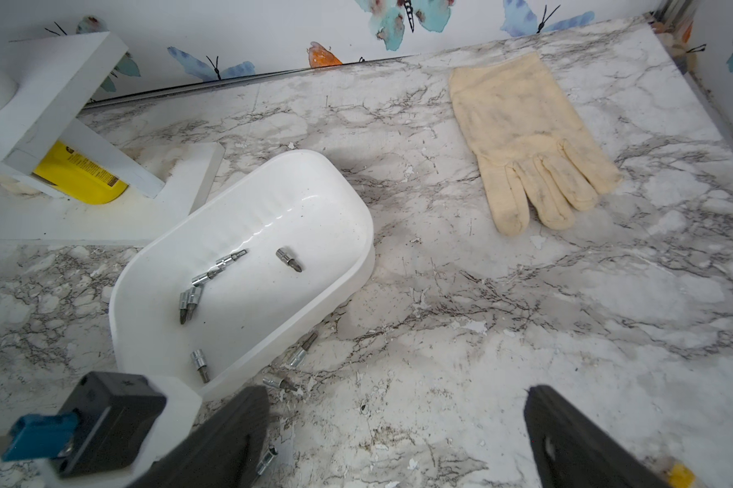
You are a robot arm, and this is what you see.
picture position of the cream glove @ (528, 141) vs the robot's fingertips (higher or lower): Higher.
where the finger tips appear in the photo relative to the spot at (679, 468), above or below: Above.
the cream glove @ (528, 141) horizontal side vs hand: Right.
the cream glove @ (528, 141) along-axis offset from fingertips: 27.7 centimeters.
